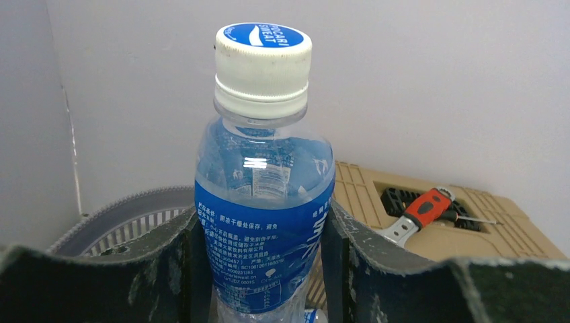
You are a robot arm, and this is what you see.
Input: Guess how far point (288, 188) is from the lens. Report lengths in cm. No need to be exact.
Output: Approx. 10 cm.
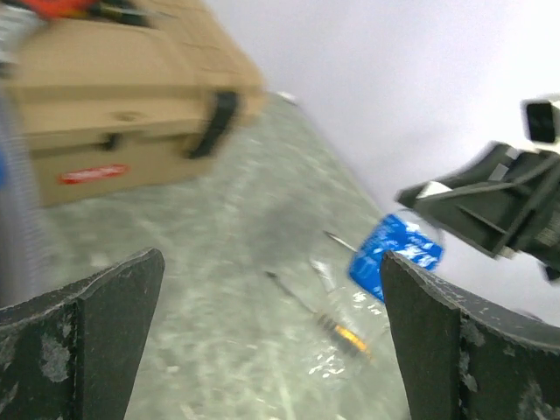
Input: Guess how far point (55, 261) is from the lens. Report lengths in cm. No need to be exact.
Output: Approx. 45 cm.
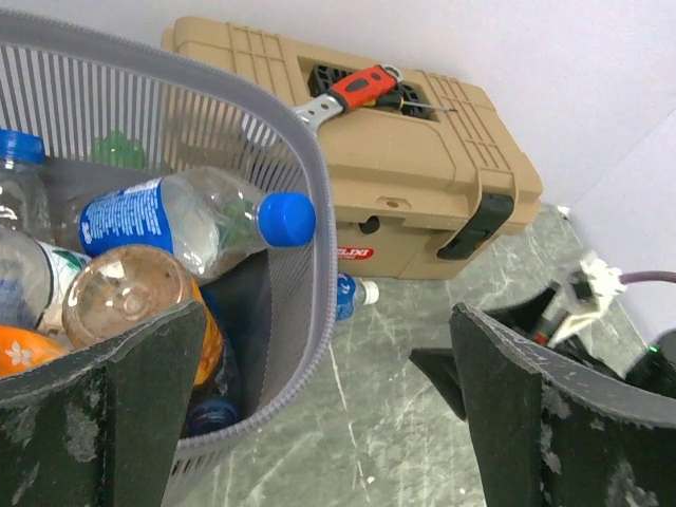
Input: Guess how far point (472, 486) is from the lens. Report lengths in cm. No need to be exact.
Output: Approx. 51 cm.
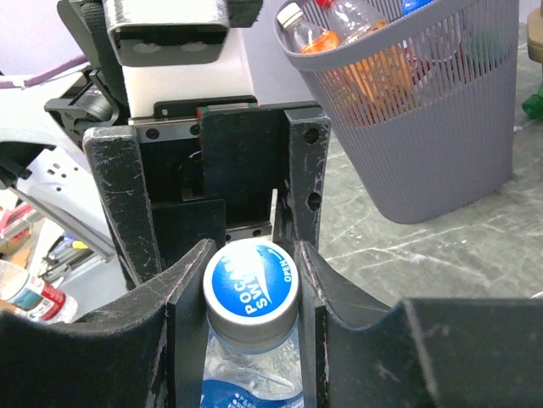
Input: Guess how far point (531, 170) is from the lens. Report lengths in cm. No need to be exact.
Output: Approx. 50 cm.
